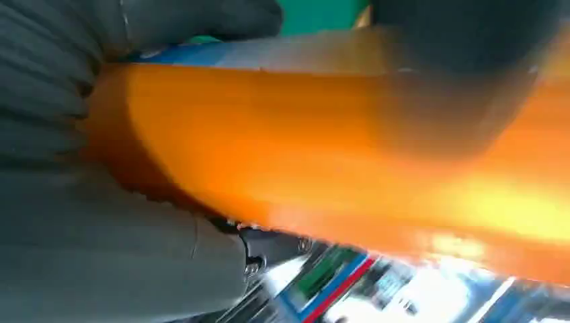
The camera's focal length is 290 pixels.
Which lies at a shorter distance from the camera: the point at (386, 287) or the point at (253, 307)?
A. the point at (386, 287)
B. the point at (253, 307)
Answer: B.
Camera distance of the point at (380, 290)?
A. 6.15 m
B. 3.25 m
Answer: B.
